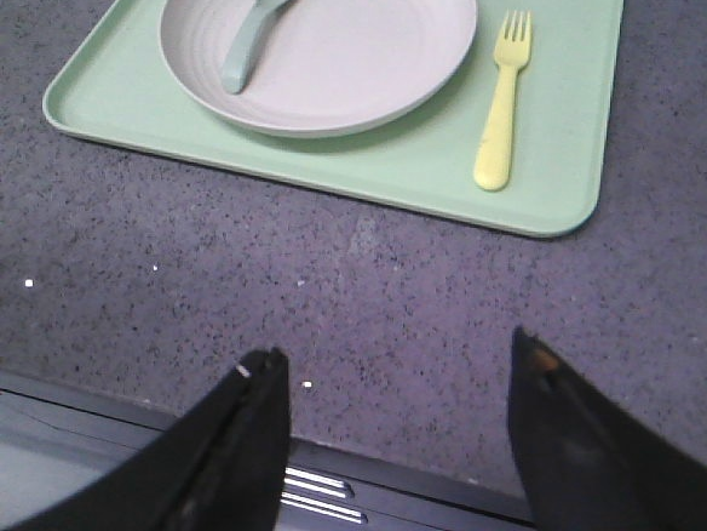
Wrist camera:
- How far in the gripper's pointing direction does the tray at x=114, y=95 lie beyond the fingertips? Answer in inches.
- Approx. 13.0 inches.
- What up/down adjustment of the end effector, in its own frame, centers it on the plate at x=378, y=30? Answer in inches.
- 2.0 inches up.
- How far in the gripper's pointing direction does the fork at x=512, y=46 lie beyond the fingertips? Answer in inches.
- Approx. 13.9 inches.
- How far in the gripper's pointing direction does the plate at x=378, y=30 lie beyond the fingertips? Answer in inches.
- Approx. 14.8 inches.
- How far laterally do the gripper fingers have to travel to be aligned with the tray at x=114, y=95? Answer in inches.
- 7.7 inches left.
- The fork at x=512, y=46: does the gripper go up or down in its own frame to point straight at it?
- Up.
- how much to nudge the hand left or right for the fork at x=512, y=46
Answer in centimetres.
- 8.8 centimetres right.
